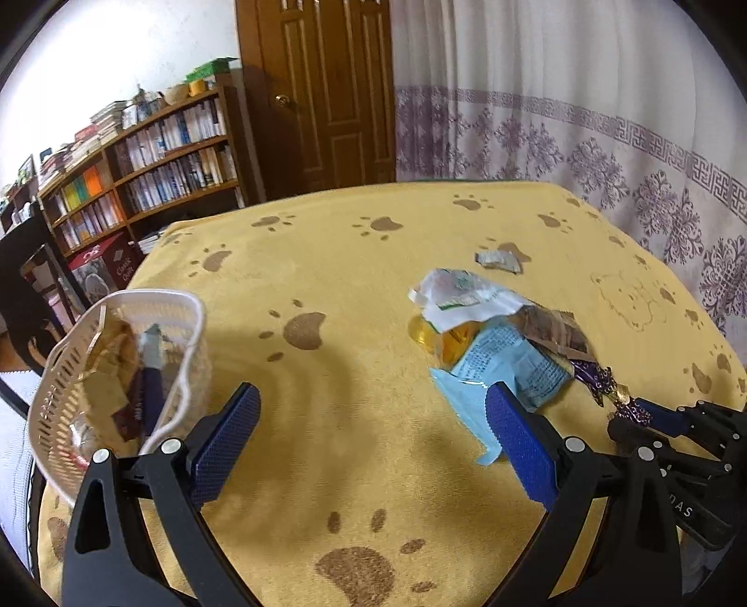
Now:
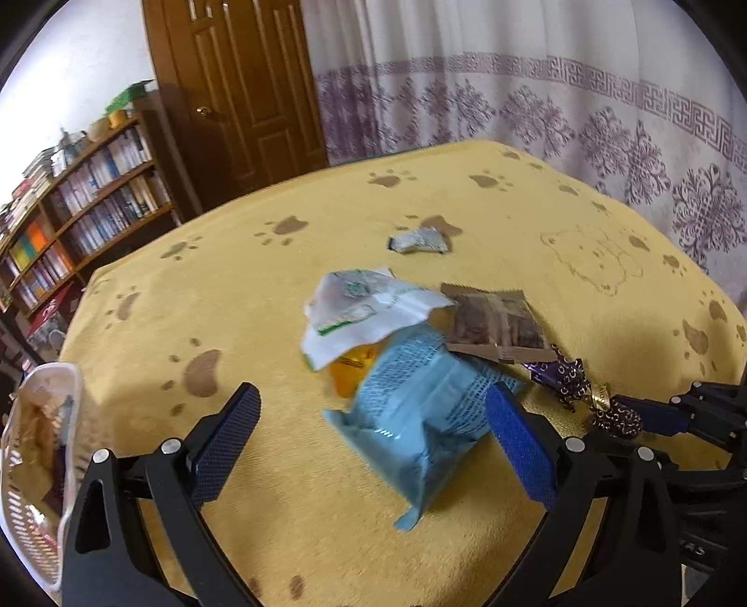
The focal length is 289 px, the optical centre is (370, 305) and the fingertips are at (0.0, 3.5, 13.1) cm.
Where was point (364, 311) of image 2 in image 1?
[472, 300]
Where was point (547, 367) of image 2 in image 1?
[588, 366]
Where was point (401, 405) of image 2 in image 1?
[499, 365]
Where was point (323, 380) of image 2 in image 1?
[427, 348]
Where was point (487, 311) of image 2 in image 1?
[551, 319]
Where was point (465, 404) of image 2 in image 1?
[537, 375]
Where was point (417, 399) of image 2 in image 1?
[510, 363]
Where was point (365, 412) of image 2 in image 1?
[470, 369]
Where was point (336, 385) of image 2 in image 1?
[443, 351]
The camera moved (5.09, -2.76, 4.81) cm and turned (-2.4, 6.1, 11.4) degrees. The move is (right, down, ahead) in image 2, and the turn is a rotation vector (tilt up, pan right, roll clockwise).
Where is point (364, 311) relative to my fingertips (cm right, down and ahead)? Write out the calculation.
Same point in image 1: (472, 300)
Lens distortion: too large to triangulate
Depth by eye: about 15.4 cm
Right of the camera = (x - centre x) * depth / focal length = (364 - 370) * 15.4 / 289 = -0.3 cm
Down from the camera = (y - centre y) * depth / focal length = (311 - 305) * 15.4 / 289 = 0.3 cm
From the fingertips = (right, down, depth) - fingertips = (-0.3, 0.3, 15.4) - (0.0, 3.5, 13.1) = (-0.3, -3.2, 2.3) cm
If I closed now, would that point be between the fingertips? no
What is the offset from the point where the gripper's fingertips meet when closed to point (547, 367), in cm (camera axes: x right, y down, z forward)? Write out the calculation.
Same point in image 1: (588, 366)
Lens distortion: too large to triangulate
Depth by eye: about 13.6 cm
Right of the camera: about 9.8 cm
Down from the camera: about 3.5 cm
From the fingertips = (right, down, depth) - fingertips = (9.8, 3.5, 13.6) - (0.0, 3.5, 13.1) = (9.8, 0.0, 0.5) cm
If I closed now, would that point be between the fingertips? no
